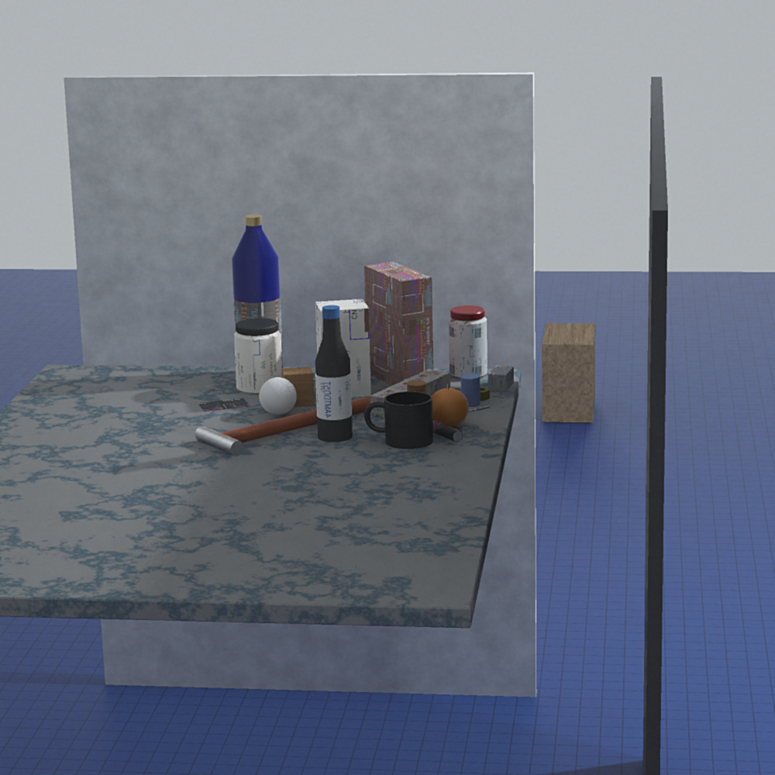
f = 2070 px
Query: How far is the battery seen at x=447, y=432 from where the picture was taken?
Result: approx. 3.53m
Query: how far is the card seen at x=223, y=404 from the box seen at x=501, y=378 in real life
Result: approx. 0.51m
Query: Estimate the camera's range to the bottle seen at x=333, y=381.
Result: approx. 3.51m
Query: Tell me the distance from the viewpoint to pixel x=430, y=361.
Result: approx. 3.83m
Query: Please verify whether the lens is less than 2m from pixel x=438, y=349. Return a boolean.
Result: false
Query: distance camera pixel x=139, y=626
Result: approx. 4.53m
